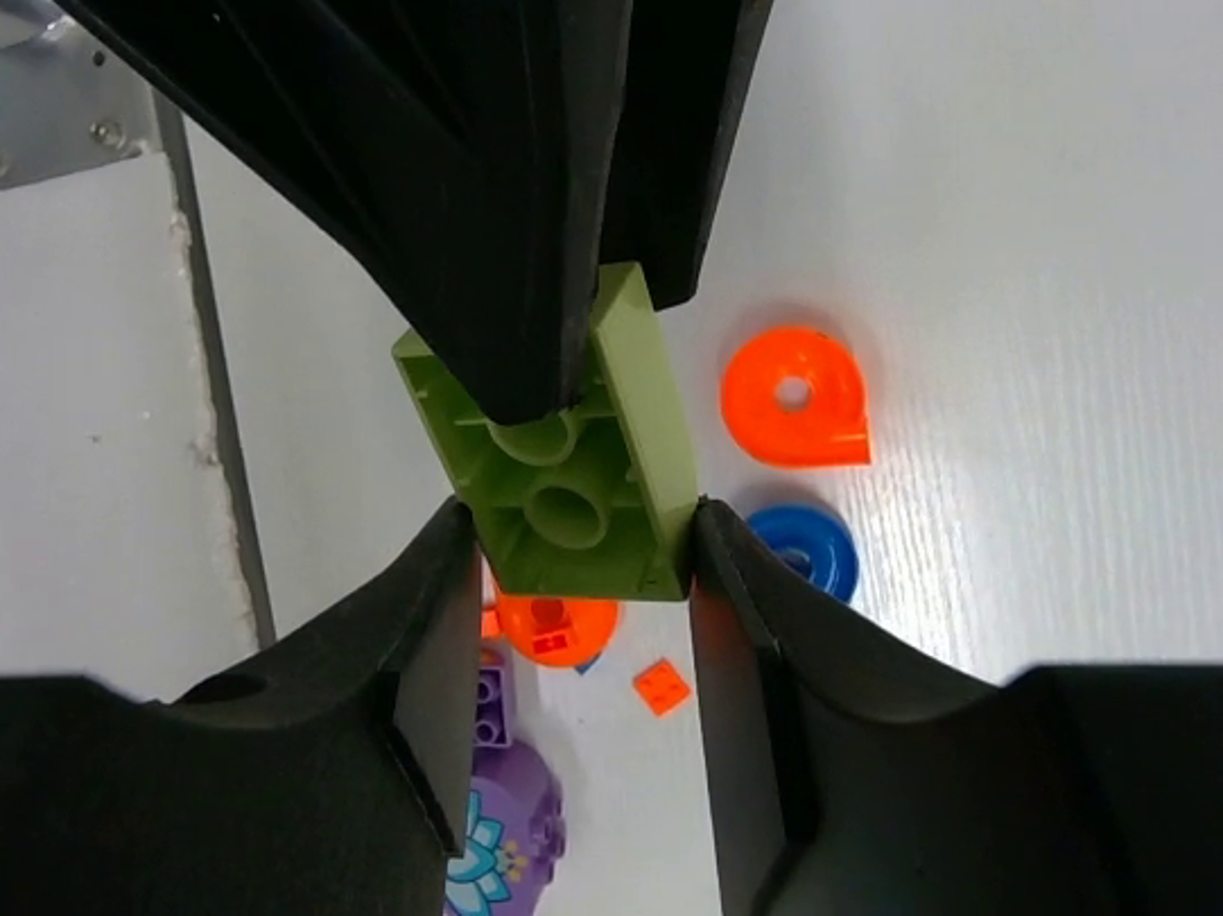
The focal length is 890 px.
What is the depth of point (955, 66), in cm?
29.1
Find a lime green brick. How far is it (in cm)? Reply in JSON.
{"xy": [577, 494], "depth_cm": 13.6}
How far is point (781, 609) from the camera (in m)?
0.093
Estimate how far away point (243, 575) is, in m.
0.364
